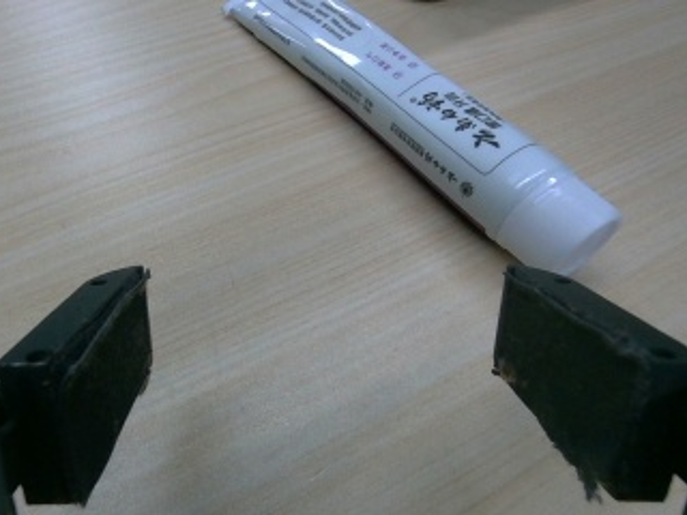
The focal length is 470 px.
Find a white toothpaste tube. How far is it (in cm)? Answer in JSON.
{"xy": [424, 119], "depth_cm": 15.5}
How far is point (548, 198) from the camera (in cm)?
13.2
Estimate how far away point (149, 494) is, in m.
0.111
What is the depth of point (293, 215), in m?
0.161
